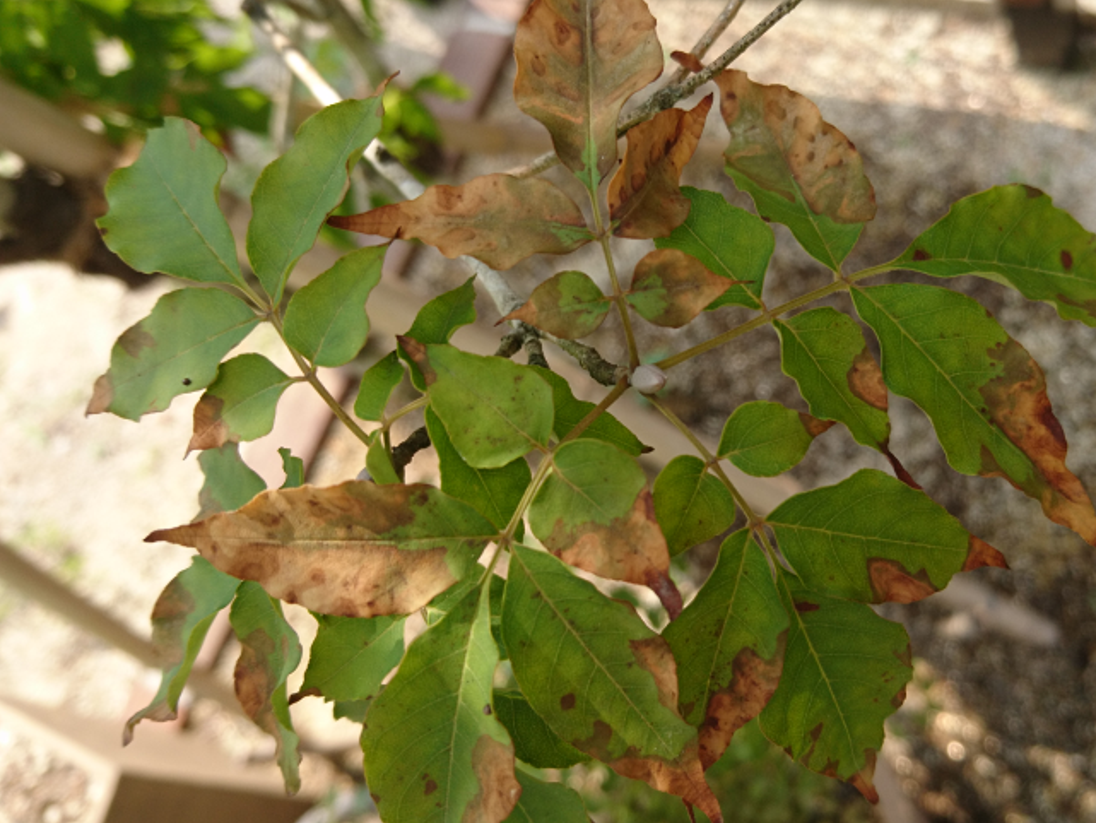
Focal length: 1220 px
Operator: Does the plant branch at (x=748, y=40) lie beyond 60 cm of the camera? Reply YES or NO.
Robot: NO
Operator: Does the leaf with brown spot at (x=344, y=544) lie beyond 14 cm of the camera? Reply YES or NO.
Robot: YES
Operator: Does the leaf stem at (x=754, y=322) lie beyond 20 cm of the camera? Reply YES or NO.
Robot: YES
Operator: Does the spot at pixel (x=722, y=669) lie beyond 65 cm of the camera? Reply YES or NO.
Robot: NO
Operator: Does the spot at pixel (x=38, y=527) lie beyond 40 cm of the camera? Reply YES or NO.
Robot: YES
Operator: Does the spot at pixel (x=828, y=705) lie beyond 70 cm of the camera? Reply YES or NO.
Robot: NO
